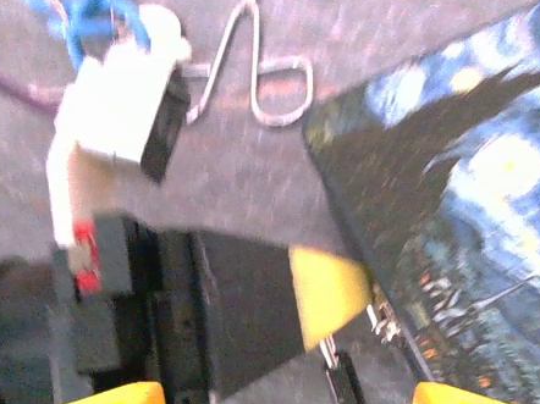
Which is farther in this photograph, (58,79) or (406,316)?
(58,79)

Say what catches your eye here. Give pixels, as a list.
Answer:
- padlock (351, 397)

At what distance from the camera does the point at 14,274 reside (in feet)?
0.551

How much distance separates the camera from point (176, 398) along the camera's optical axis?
15.4 cm

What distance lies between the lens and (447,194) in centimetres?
16.5

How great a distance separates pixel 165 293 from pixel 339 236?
0.373ft

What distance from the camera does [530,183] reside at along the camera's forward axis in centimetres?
16.0

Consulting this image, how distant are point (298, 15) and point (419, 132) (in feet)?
0.585

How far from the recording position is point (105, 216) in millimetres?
139

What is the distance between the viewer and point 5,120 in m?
0.342

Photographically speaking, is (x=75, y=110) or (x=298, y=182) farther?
(x=298, y=182)

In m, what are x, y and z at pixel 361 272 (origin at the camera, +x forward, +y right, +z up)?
(0.176, 0.034, -0.027)

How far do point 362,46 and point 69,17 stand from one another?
0.632ft

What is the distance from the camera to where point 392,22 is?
0.993ft

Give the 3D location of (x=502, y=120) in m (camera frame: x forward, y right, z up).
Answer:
(0.173, 0.085, 0.030)

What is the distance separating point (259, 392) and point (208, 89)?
0.186 m

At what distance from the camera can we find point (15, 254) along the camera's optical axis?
0.290 m

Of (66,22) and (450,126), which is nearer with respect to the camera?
(450,126)
